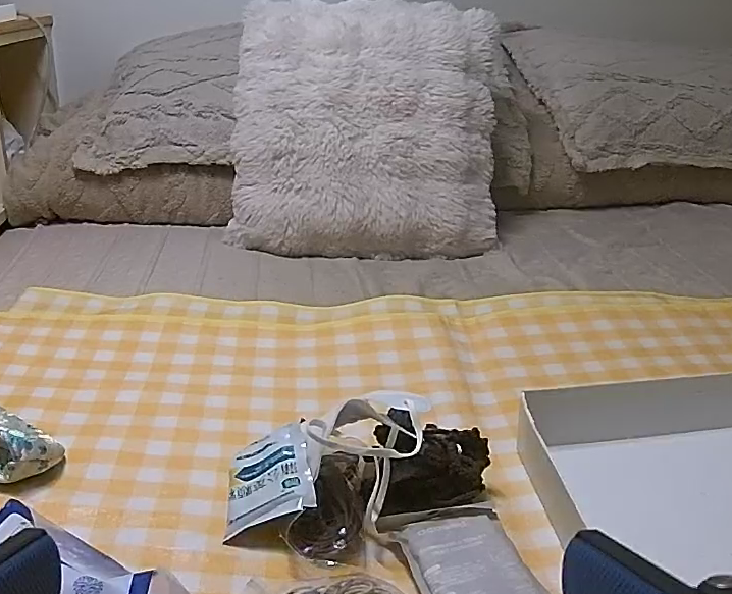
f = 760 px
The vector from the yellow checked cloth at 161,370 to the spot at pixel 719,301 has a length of 633 millimetres.
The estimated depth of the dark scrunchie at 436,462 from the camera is 490 millimetres.
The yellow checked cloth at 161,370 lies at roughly 683 millimetres from the camera.
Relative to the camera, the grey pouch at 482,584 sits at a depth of 409 millimetres.
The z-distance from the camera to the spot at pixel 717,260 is 975 millimetres.
